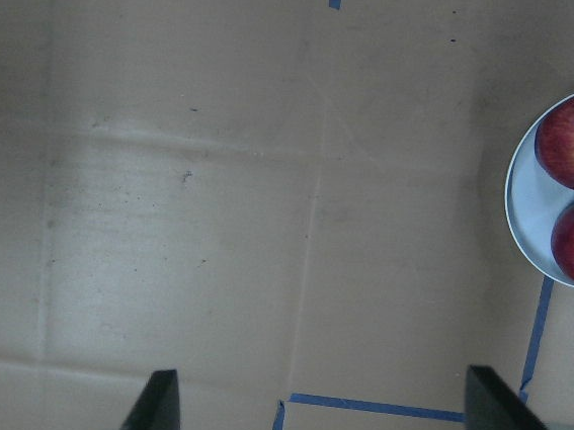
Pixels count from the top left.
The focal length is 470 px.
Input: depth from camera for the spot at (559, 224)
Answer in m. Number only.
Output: 0.417
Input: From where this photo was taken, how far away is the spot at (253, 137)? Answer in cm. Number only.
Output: 42.8
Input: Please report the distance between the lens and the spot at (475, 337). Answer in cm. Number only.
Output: 45.6
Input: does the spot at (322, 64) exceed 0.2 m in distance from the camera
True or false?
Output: True.
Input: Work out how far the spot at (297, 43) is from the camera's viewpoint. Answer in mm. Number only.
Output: 414
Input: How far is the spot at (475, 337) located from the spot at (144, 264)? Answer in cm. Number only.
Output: 32.5
